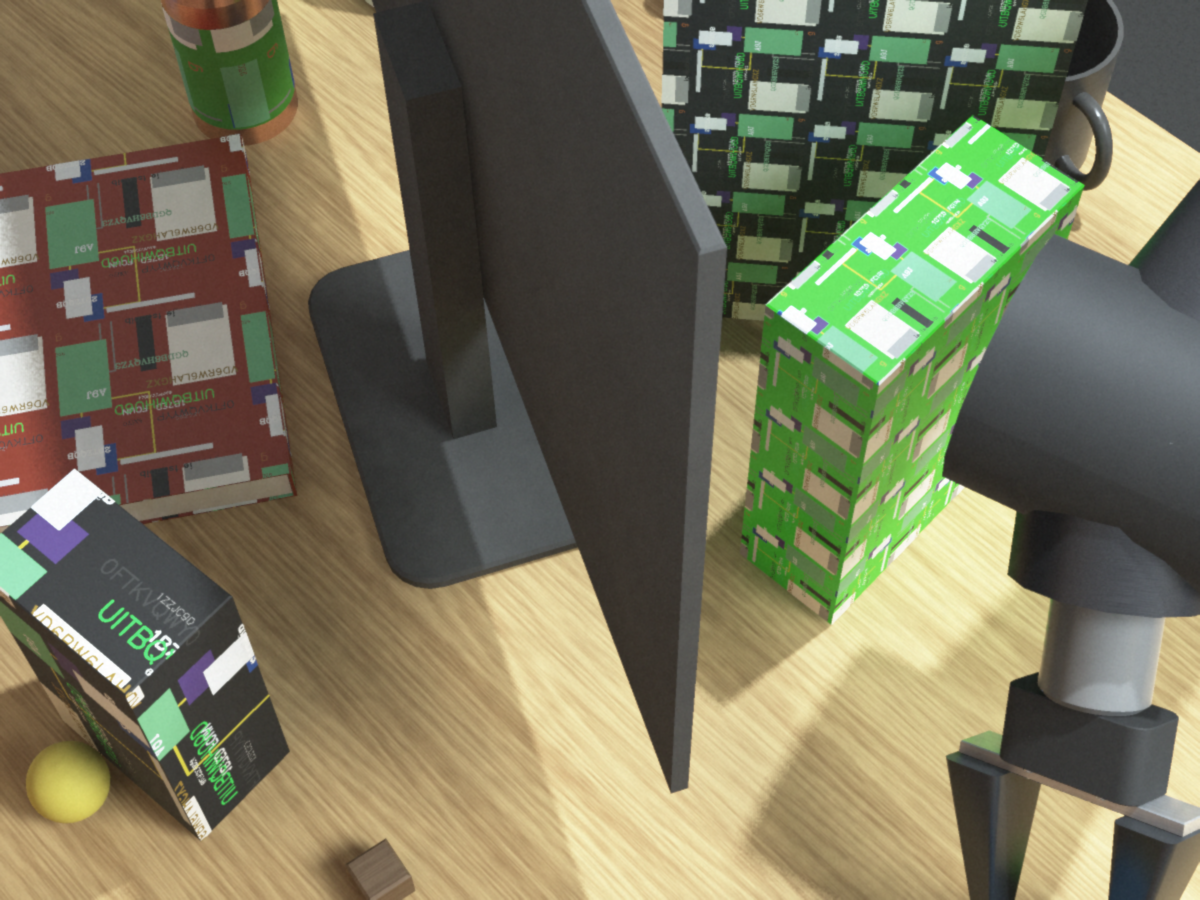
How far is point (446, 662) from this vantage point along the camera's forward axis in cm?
98.6

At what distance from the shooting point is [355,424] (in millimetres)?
1054

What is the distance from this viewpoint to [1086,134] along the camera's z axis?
1.13m

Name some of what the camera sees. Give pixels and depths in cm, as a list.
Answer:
- block (380,874): 90.1 cm
- monitor (578,314): 70.8 cm

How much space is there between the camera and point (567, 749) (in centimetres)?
96.0

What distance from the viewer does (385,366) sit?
1075 mm

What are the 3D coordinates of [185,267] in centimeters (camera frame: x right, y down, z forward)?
(-23.9, -10.5, 109.6)

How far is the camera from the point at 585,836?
935 mm

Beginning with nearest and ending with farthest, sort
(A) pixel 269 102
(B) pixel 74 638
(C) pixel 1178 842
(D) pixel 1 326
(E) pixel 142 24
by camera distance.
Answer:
(C) pixel 1178 842, (B) pixel 74 638, (D) pixel 1 326, (A) pixel 269 102, (E) pixel 142 24

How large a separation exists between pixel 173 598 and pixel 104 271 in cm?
33.9

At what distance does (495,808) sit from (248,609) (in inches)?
6.85

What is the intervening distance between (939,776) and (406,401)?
1.162ft

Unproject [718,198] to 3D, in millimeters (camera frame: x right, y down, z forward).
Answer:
(63, -134, 1013)

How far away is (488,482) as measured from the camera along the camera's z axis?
3.388 feet

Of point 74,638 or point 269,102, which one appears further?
point 269,102

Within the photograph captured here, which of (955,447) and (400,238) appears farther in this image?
(400,238)

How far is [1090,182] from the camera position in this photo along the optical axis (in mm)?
1102

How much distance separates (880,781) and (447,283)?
1.073ft
